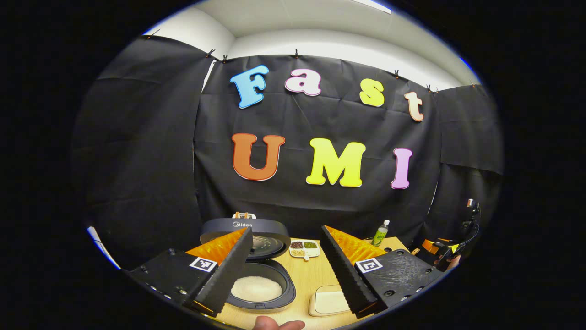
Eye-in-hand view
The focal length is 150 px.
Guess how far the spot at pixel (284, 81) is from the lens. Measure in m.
0.753m
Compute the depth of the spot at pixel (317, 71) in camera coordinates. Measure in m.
0.732m
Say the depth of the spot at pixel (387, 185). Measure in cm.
73.8cm
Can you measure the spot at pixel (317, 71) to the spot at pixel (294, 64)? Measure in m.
0.164m
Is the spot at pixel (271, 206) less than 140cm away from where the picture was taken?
yes
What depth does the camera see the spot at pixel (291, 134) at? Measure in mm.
796mm
